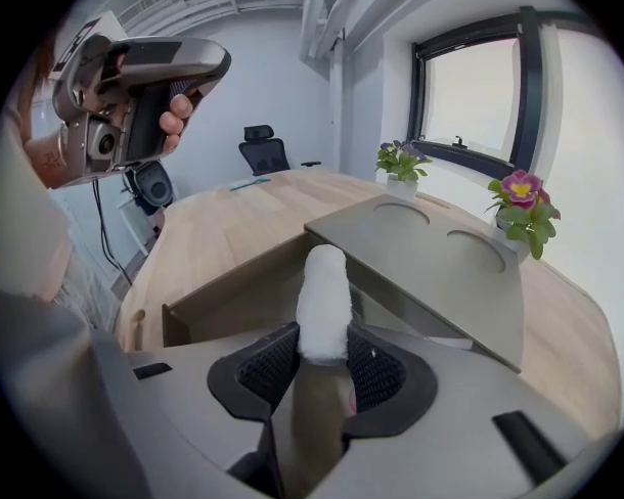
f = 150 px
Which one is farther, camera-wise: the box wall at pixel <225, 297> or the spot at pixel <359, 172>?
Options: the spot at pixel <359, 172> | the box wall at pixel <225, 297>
the spot at pixel <359, 172>
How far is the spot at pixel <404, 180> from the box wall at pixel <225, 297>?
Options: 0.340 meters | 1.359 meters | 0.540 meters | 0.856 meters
0.340 meters
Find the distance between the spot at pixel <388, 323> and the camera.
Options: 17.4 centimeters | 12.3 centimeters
12.3 centimeters
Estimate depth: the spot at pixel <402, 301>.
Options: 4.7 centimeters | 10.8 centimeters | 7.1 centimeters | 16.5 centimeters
10.8 centimeters
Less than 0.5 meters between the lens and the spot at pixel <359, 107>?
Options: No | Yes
No
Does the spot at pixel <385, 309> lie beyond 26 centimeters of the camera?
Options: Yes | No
No
